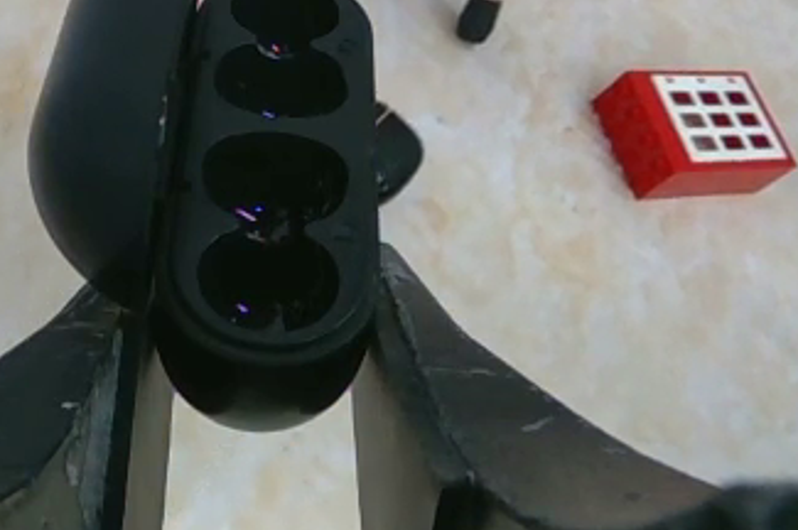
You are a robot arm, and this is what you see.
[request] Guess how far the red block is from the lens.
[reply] 56.9 centimetres.
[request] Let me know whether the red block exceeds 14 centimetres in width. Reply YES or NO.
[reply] NO
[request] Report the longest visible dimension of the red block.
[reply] around 10.1 centimetres
